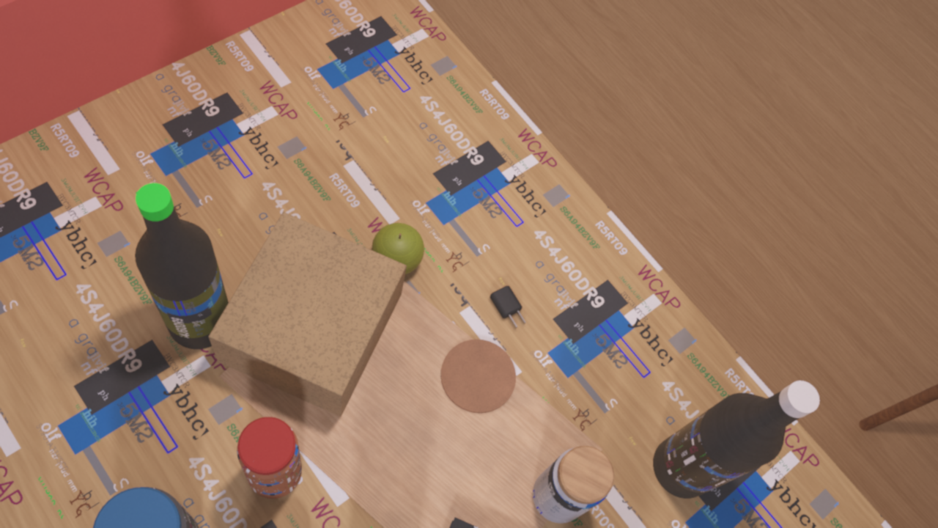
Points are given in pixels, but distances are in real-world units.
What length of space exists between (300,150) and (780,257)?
1514mm

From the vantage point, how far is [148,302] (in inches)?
41.06

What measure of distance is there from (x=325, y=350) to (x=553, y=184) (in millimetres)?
419

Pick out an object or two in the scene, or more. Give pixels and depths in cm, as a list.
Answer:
- jar (270, 457): 85.3 cm
- box (308, 313): 97.1 cm

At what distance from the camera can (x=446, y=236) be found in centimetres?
113.8

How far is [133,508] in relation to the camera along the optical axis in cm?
81.6

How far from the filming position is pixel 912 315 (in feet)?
7.335

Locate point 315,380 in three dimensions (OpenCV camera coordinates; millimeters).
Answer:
(-167, 127, 939)

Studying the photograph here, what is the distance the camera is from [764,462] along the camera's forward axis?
86.7 centimetres

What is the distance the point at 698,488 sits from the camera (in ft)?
3.221

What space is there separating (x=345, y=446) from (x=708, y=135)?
1.701m

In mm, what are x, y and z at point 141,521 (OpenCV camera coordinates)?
(-309, 242, 813)

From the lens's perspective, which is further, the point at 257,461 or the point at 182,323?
the point at 182,323

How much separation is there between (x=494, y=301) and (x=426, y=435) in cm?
19.0

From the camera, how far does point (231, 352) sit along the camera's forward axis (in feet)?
3.158

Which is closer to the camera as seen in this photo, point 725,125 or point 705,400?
point 705,400

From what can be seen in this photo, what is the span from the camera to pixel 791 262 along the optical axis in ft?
7.391

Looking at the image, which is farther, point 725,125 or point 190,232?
point 725,125
